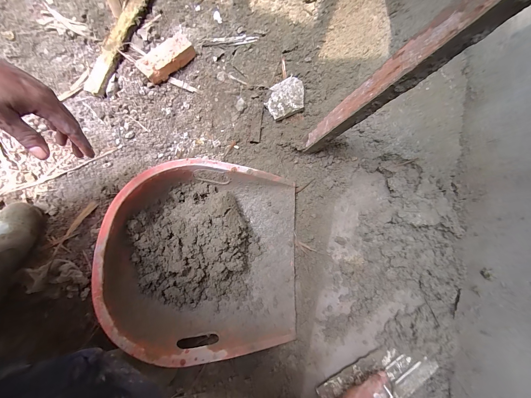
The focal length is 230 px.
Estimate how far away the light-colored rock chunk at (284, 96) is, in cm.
67.5
